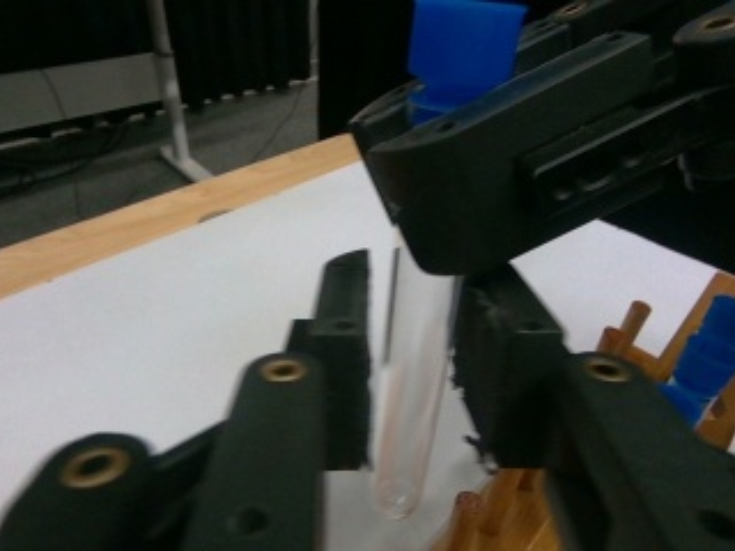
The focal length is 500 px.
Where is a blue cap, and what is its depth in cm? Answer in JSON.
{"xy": [462, 28], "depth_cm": 7.5}
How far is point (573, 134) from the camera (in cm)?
7.1
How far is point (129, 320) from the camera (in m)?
0.328
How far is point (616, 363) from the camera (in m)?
0.070
